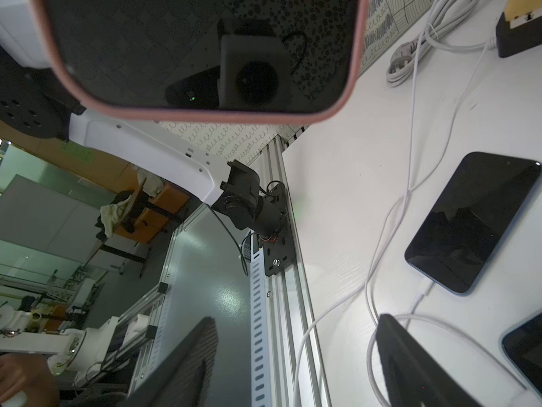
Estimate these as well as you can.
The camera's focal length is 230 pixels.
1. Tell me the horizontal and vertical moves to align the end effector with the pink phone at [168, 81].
Move 0.031 m to the left and 0.087 m up.
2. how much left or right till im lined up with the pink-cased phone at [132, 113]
It comes to 0.041 m to the left.
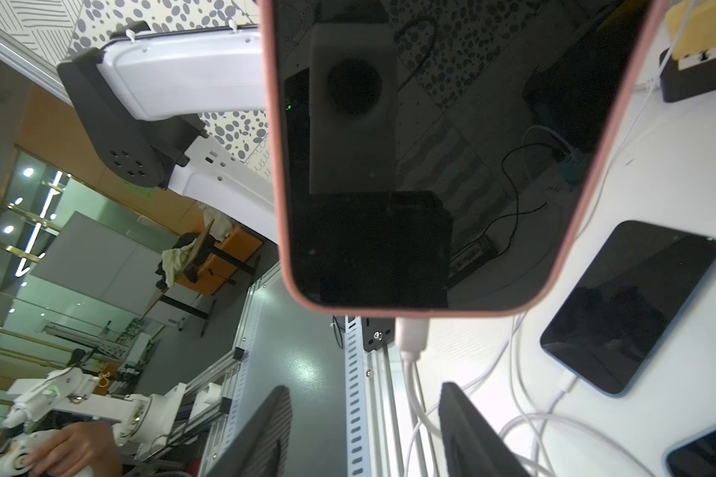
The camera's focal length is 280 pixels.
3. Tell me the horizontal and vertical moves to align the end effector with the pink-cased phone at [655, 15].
Move 0.052 m to the right and 0.099 m up.
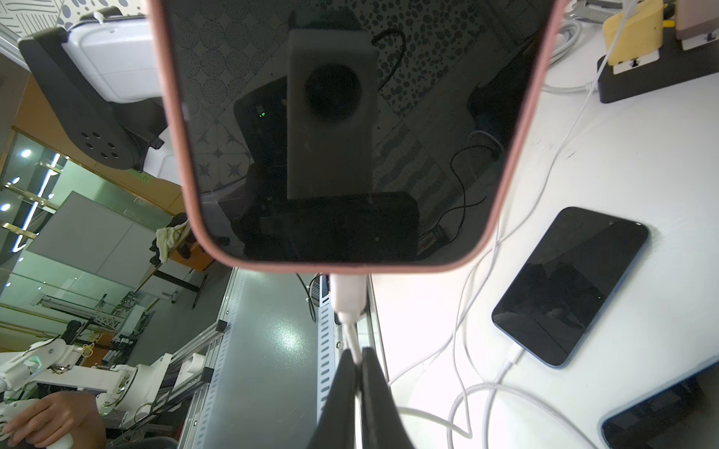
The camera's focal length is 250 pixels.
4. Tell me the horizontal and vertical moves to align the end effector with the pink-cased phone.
Move 0.024 m to the left and 0.050 m up.
